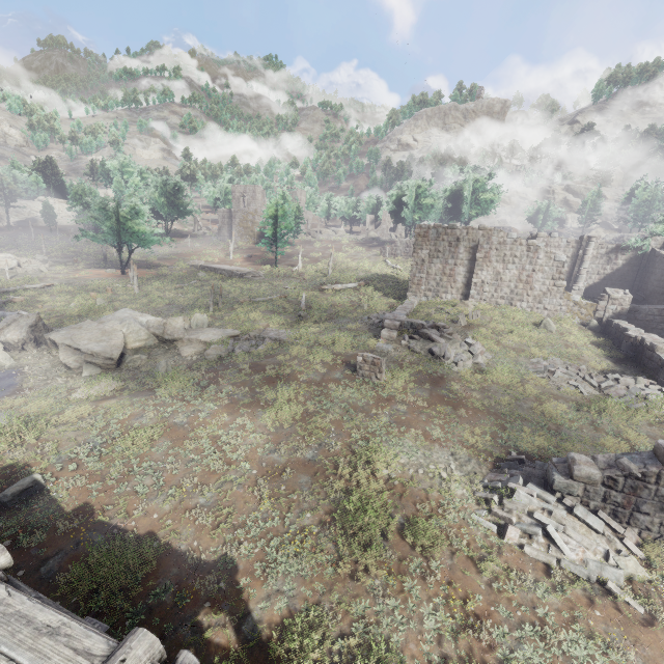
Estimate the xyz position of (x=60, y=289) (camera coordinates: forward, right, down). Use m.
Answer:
(35.16, -28.73, -4.45)

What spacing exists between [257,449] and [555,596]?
28.8ft

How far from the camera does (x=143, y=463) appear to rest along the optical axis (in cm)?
1043

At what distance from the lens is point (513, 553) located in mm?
8656

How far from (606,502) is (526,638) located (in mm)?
4515

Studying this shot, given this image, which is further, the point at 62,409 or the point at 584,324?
the point at 584,324

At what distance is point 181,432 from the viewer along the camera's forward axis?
11.7m

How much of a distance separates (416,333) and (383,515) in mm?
11325

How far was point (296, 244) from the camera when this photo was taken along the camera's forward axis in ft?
214

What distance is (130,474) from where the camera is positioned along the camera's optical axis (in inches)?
390

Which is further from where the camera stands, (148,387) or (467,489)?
(148,387)

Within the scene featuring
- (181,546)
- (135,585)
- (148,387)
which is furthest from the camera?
(148,387)

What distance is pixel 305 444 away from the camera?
1188cm

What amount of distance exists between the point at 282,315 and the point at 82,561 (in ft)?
64.4

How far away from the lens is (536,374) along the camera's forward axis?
17.4 metres

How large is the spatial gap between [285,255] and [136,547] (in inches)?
2016

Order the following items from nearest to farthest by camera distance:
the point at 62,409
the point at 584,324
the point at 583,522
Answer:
the point at 583,522 < the point at 62,409 < the point at 584,324

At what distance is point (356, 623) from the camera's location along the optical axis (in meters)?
7.07

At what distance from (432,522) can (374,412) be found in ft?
15.9

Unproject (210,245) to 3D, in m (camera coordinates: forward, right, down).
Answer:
(66.75, -24.51, -17.42)

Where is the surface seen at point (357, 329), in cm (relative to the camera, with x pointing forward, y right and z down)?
(2175, 167, -17)

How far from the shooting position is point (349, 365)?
16.7 meters

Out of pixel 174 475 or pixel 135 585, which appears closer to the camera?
pixel 135 585
